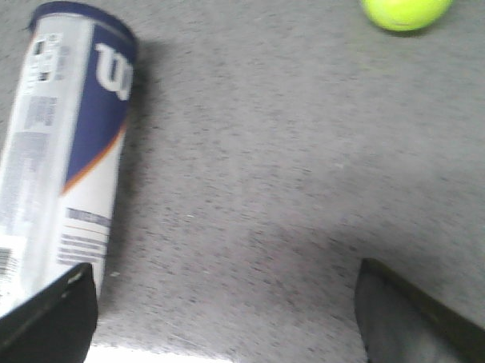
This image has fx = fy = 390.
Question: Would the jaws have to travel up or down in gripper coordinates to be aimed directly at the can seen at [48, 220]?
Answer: Down.

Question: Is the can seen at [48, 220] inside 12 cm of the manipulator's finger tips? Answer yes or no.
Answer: No.

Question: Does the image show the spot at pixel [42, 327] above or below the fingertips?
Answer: Below.

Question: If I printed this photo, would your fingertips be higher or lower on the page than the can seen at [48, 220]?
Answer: Lower.

